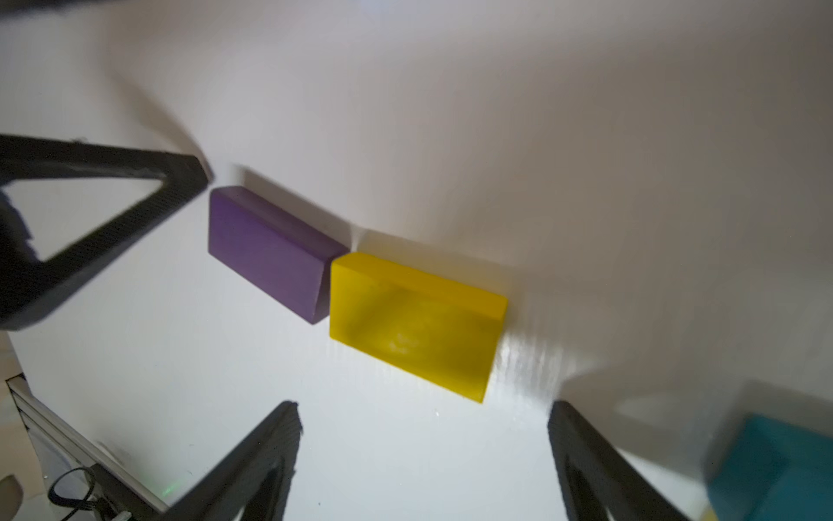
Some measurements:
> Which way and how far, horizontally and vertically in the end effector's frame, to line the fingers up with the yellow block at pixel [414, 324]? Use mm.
Left: 2 millimetres / up: 29 millimetres
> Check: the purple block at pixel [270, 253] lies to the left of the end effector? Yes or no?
Yes
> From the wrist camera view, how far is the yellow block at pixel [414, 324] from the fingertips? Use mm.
31 millimetres
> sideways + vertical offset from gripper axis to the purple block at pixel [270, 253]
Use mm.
Left: 58 millimetres / up: 39 millimetres
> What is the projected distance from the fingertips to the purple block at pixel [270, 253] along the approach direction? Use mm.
37 millimetres
